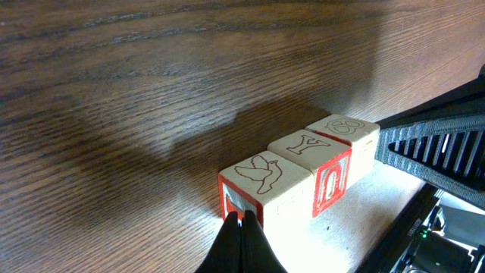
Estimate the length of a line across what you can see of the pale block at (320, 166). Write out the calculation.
True size ≈ 4.2 cm
Edge pixels: (297, 131), (341, 197)
Size in pixels = sqrt((341 - 297)^2 + (197 - 131)^2) = 79 px
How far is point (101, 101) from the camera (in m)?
0.073
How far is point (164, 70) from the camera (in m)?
0.082
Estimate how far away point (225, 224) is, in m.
0.082
